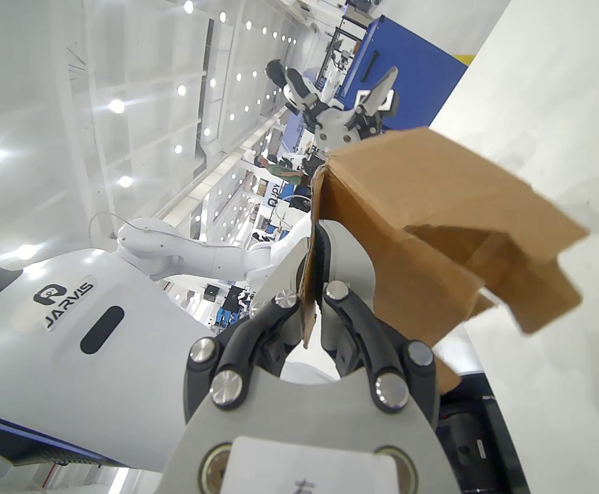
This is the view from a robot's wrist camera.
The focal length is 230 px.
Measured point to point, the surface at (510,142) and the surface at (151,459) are 0.7 m apart.
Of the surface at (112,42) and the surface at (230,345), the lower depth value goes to the surface at (230,345).
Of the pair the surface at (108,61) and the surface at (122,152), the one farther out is the surface at (122,152).
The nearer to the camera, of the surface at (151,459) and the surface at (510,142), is the surface at (151,459).
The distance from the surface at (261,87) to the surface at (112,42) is 4.0 m.
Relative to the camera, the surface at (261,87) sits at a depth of 6.4 m.
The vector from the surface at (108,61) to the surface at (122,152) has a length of 1.5 m.
